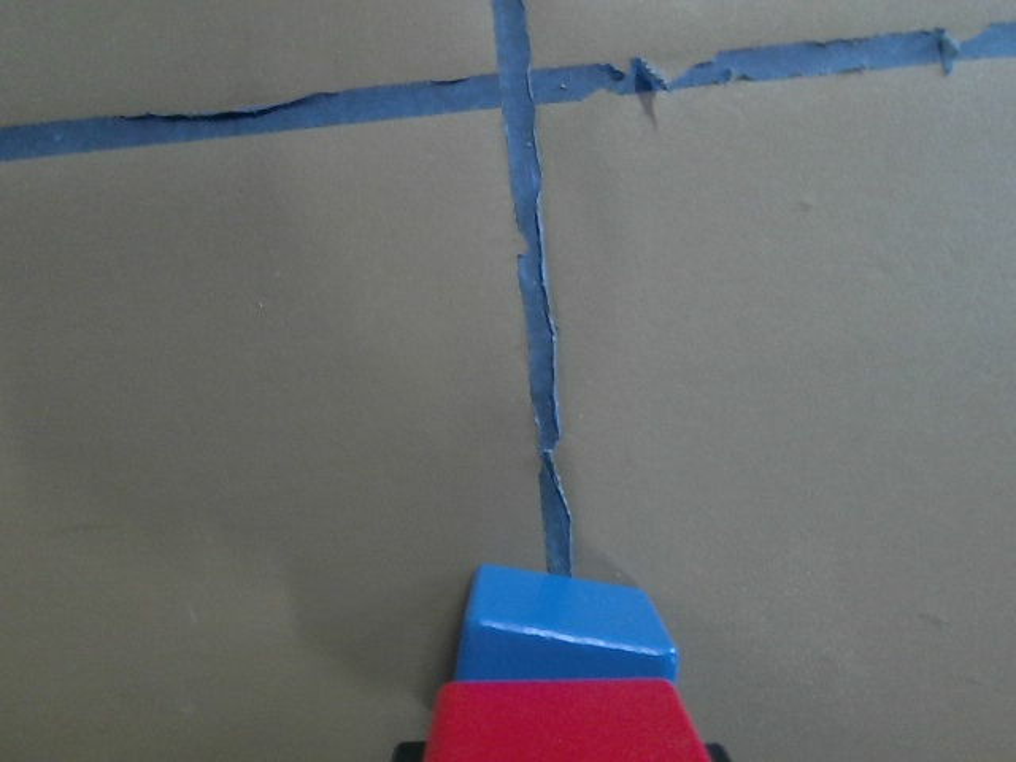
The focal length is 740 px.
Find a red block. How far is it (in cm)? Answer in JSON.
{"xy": [519, 721], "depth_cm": 14.2}
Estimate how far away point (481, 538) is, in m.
0.215
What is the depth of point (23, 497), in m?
0.215
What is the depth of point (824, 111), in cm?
21.3
